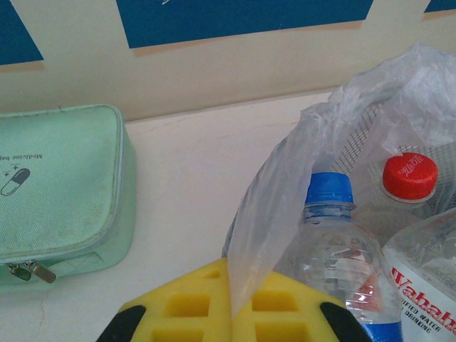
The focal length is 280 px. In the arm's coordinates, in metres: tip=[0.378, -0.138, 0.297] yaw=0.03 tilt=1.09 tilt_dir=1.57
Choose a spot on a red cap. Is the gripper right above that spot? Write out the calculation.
Red cap: pixel (410, 174)
Where the gripper would land: (233, 274)
Error right in the picture ~ 0.107 m
Error up in the picture ~ 0.067 m
Picture right, in the arm's axes = (cos(yaw), sin(yaw)) = (cos(0.03), sin(0.03)) = (1.000, 0.030)
Picture up, in the arm's axes = (-sin(yaw), cos(yaw)) = (-0.030, 1.000)
Move = error right * picture right + error up * picture up = 0.107 * (1.000, 0.030) + 0.067 * (-0.030, 1.000) = (0.105, 0.070) m
New position = tip + move = (0.378, -0.138) + (0.105, 0.070) = (0.483, -0.068) m
Length of the move = sqrt(0.105**2 + 0.070**2) = 0.126 m
Lined up (within 0.02 m)? 0.126 >= 0.02, so no
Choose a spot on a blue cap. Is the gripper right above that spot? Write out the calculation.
Blue cap: pixel (330, 187)
Where the gripper would land: (233, 274)
Error right in the picture ~ 0.055 m
Error up in the picture ~ 0.055 m
Picture right, in the arm's axes = (cos(yaw), sin(yaw)) = (cos(0.03), sin(0.03)) = (1.000, 0.030)
Picture up, in the arm's axes = (-sin(yaw), cos(yaw)) = (-0.030, 1.000)
Move = error right * picture right + error up * picture up = 0.055 * (1.000, 0.030) + 0.055 * (-0.030, 1.000) = (0.053, 0.057) m
New position = tip + move = (0.378, -0.138) + (0.053, 0.057) = (0.431, -0.081) m
Length of the move = sqrt(0.053**2 + 0.057**2) = 0.078 m
Lined up (within 0.02 m)? 0.078 >= 0.02, so no
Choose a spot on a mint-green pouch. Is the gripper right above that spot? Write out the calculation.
Mint-green pouch: pixel (68, 160)
Where the gripper would land: (233, 274)
Error right in the picture ~ -0.199 m
Error up in the picture ~ 0.195 m
Picture right, in the arm's axes = (cos(yaw), sin(yaw)) = (cos(0.03), sin(0.03)) = (1.000, 0.030)
Picture up, in the arm's axes = (-sin(yaw), cos(yaw)) = (-0.030, 1.000)
Move = error right * picture right + error up * picture up = -0.199 * (1.000, 0.030) + 0.195 * (-0.030, 1.000) = (-0.205, 0.189) m
New position = tip + move = (0.378, -0.138) + (-0.205, 0.189) = (0.173, 0.051) m
Length of the move = sqrt((-0.205)**2 + 0.189**2) = 0.279 m
Lined up (within 0.02 m)? 0.279 >= 0.02, so no
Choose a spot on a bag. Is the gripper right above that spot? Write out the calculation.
Bag: pixel (396, 107)
Where the gripper would land: (233, 274)
Error right in the picture ~ 0.086 m
Error up in the picture ~ 0.083 m
Picture right, in the arm's axes = (cos(yaw), sin(yaw)) = (cos(0.03), sin(0.03)) = (1.000, 0.030)
Picture up, in the arm's axes = (-sin(yaw), cos(yaw)) = (-0.030, 1.000)
Move = error right * picture right + error up * picture up = 0.086 * (1.000, 0.030) + 0.083 * (-0.030, 1.000) = (0.084, 0.086) m
New position = tip + move = (0.378, -0.138) + (0.084, 0.086) = (0.462, -0.052) m
Length of the move = sqrt(0.084**2 + 0.086**2) = 0.120 m
Lined up (within 0.02 m)? 0.120 >= 0.02, so no
